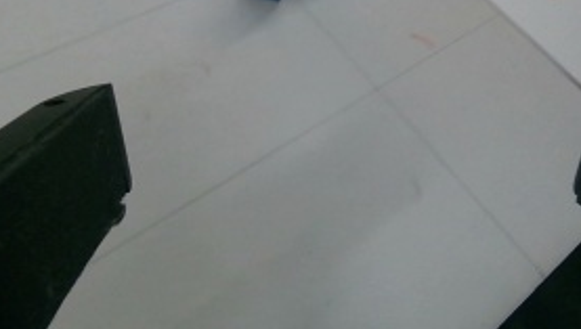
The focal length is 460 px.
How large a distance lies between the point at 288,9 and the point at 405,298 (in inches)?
5.71

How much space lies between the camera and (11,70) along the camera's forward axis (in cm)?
19.3

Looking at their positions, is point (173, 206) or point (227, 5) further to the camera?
point (227, 5)

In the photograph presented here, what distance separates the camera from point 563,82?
223mm

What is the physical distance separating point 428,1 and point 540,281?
15.0 centimetres

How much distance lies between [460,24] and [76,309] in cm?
21.5

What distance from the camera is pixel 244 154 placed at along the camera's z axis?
0.616 ft

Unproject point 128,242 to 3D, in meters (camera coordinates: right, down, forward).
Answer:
(-0.057, 0.028, 0.168)

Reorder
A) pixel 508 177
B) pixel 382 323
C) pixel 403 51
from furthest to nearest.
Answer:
pixel 403 51 > pixel 508 177 > pixel 382 323

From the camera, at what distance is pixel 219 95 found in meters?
0.198

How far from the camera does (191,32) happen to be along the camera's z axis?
0.211m

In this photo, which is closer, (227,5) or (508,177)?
(508,177)

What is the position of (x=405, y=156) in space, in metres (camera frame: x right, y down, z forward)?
(0.050, -0.004, 0.195)

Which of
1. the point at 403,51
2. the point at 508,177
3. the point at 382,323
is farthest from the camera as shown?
the point at 403,51

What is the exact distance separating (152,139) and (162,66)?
3.6cm

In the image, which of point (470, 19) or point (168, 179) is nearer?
point (168, 179)

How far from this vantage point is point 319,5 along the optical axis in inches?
8.93

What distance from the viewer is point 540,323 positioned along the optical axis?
181mm

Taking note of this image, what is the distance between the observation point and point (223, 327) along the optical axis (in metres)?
0.159

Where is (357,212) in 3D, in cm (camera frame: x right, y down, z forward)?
(2.7, 1.9, 18.2)

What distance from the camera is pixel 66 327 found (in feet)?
0.507

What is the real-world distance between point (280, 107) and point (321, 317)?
0.289ft
